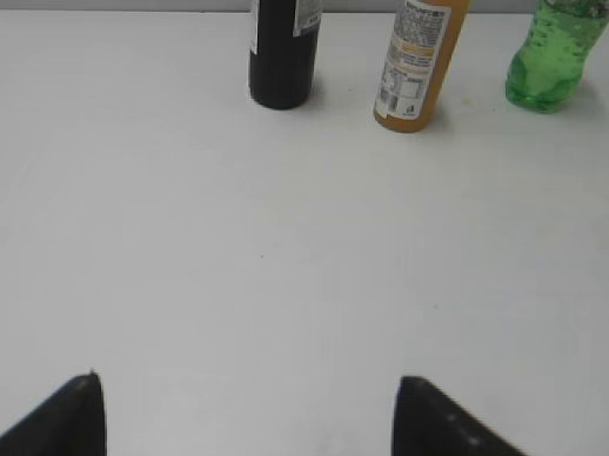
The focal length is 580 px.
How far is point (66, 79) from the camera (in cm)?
57.4
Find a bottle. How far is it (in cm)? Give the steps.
Position in the image: (427, 26)
Edges: (388, 50), (446, 70)
Apparent size = sqrt((446 - 388)**2 + (70 - 50)**2) = 61 px
Real size ~ 5.0 cm
Distance from the camera = focal length * real size / apparent size = 580 * 5.0 / 61 = 47.5 cm
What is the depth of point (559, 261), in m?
0.435
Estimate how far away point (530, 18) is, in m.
0.667
